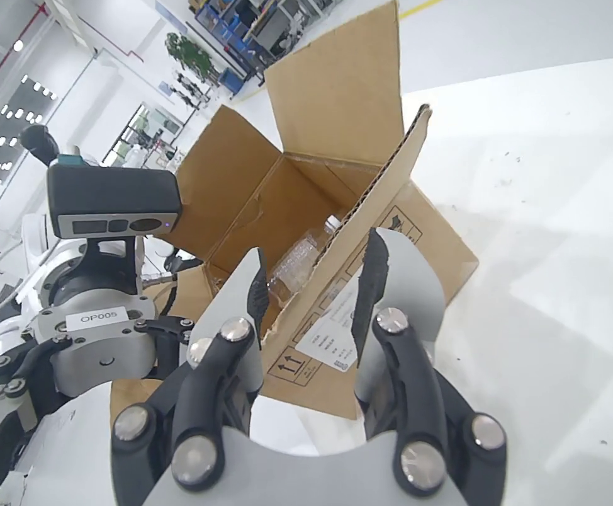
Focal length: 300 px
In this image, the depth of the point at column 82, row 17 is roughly 578 centimetres.
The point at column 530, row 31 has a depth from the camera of 126 centimetres.
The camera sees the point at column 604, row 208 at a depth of 26 centimetres.
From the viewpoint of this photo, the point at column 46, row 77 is 595 centimetres away.
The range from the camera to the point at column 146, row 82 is 633 centimetres.
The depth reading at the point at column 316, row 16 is 455 centimetres.
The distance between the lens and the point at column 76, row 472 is 273 centimetres.
